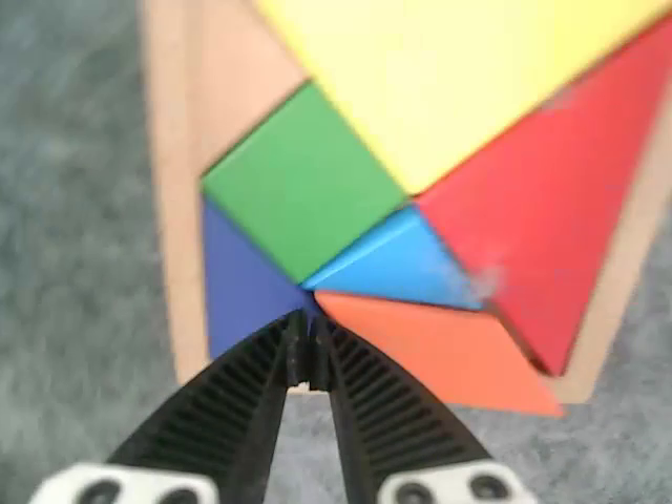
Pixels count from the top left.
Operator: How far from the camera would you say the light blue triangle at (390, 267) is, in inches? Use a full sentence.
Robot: Looking through the camera, the light blue triangle at (390, 267) is about 5 in away.
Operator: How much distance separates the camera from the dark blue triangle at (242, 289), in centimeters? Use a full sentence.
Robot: The z-distance from the camera to the dark blue triangle at (242, 289) is 13 cm.
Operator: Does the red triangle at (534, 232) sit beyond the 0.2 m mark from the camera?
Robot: no
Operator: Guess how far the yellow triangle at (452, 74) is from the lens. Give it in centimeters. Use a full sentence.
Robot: From the viewpoint of this photo, the yellow triangle at (452, 74) is 10 cm away.
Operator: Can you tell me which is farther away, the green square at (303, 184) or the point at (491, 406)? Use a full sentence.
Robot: In this photo, of the green square at (303, 184) and the point at (491, 406), the more distant one is the point at (491, 406).
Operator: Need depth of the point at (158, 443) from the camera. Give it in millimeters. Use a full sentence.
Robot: From the viewpoint of this photo, the point at (158, 443) is 82 mm away.
